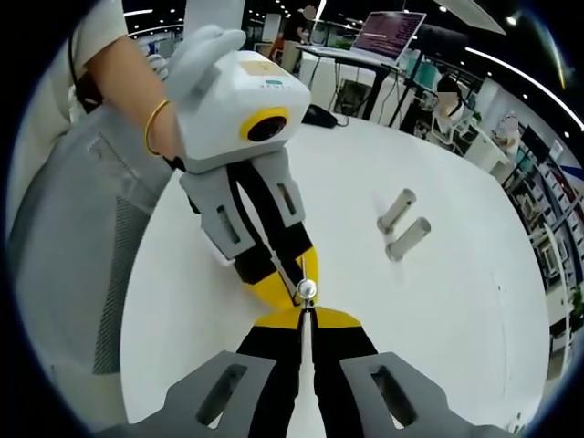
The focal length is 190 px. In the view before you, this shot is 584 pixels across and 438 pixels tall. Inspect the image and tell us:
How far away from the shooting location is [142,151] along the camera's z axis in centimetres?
18.7

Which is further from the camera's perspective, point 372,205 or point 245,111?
point 372,205

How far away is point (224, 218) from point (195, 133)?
0.057m

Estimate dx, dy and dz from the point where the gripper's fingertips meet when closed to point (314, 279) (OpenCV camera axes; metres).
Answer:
(0.006, -0.018, 0.021)

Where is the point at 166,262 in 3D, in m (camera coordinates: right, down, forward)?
(-0.144, 0.042, 0.167)

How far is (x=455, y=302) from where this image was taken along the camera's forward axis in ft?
0.624

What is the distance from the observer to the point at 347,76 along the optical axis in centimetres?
139.7

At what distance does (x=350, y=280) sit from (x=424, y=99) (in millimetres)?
2374

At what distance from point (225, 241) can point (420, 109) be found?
7.852 feet

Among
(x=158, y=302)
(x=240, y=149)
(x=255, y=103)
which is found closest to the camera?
(x=255, y=103)

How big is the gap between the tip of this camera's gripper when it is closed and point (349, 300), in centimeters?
7.2

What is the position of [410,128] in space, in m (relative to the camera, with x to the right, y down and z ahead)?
(1.261, -1.104, 1.799)

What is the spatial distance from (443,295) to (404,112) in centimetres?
210.1

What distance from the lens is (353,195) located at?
26.9 cm

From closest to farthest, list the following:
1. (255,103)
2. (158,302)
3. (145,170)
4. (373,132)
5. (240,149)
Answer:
(255,103)
(240,149)
(158,302)
(145,170)
(373,132)

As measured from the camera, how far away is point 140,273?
151 millimetres

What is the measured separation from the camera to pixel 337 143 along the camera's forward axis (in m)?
0.349

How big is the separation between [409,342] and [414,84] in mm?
1936

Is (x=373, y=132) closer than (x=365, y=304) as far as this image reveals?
No

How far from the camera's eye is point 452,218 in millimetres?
291

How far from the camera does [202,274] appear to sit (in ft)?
0.556

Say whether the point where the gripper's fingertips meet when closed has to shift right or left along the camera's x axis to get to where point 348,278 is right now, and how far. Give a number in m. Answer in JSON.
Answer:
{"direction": "right", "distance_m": 0.045}

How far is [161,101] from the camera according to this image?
11.0 cm

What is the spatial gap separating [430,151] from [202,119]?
0.595 m

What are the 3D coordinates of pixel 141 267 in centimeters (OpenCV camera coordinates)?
(-17.6, 4.9, 15.5)

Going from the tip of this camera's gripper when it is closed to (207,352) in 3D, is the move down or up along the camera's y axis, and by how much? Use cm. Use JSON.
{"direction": "down", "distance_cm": 5.3}

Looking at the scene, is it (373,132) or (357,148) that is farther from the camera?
(373,132)
